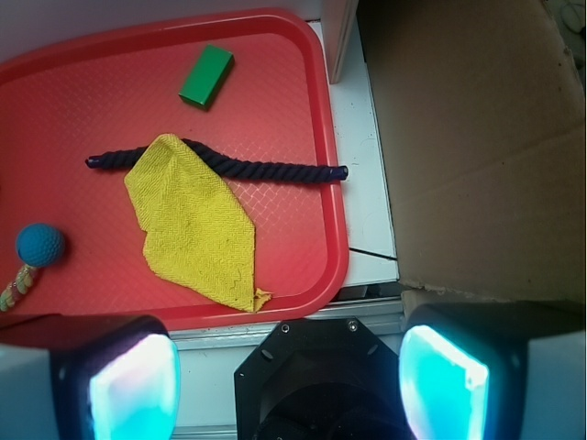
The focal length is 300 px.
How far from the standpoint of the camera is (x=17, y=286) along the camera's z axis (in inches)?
11.46

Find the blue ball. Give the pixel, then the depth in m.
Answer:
(41, 244), 0.280 m

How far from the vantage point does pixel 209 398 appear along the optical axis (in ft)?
0.963

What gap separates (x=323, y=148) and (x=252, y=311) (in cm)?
16.9

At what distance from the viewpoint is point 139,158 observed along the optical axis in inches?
11.36

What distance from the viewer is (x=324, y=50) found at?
30.4cm

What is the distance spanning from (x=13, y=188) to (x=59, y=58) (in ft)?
0.505

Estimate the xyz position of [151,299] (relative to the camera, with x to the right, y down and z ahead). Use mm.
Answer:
(-127, 75, 299)

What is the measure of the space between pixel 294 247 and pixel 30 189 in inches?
11.50

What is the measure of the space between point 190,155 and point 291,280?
0.504 ft

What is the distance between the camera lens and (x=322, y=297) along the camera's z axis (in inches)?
11.11

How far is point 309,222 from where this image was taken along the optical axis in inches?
11.81

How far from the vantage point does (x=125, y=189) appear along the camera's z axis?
30.7cm

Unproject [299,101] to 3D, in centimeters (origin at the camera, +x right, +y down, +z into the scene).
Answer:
(2.1, -12.7, 31.1)

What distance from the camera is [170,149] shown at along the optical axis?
28.7 cm
